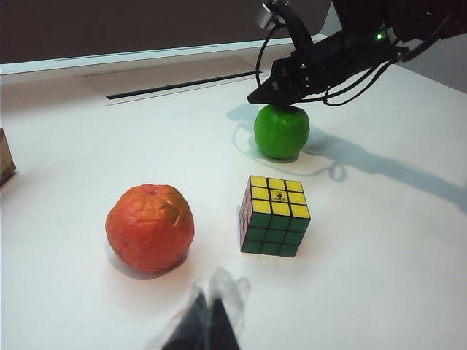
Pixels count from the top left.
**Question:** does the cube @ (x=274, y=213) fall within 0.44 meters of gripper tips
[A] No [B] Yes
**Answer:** [B] Yes

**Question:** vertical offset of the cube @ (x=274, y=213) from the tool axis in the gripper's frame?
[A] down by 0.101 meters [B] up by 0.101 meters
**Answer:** [A] down by 0.101 meters

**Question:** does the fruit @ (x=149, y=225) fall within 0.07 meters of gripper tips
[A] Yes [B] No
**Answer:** [B] No

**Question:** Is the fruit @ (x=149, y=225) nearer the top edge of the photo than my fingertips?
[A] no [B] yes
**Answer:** [B] yes

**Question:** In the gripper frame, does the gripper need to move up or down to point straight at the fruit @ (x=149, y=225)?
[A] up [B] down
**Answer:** [B] down

